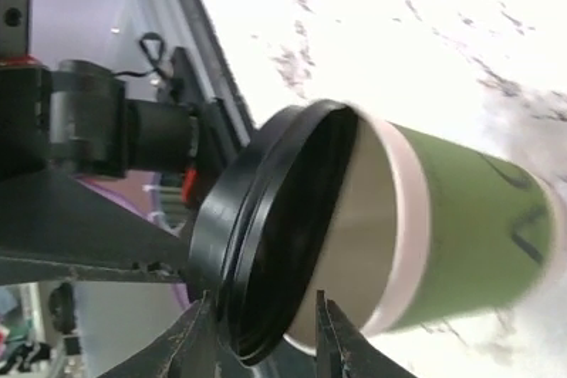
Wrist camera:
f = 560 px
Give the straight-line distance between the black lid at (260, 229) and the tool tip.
2 centimetres.

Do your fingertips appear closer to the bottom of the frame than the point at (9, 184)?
Yes.

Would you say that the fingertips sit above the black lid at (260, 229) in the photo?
No.

